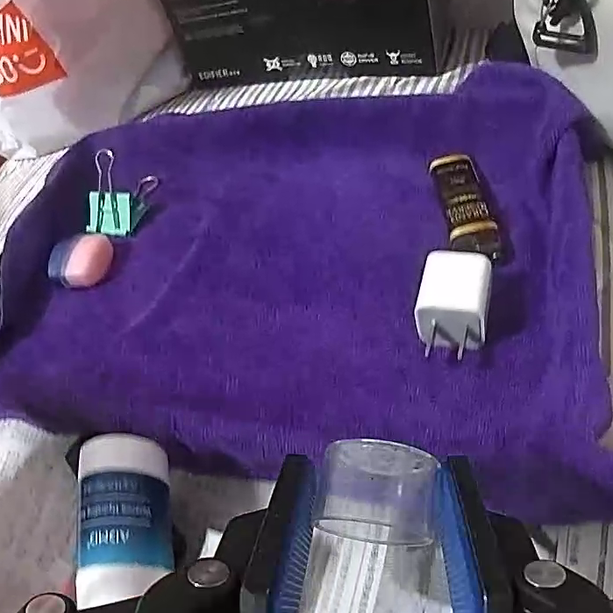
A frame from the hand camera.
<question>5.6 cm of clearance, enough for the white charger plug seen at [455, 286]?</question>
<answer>yes</answer>
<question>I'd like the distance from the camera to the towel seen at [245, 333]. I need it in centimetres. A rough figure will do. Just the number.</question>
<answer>25</answer>
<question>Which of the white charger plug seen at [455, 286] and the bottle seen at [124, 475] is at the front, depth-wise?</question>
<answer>bottle</answer>
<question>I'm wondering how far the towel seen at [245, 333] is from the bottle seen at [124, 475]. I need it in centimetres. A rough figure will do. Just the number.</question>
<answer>10</answer>
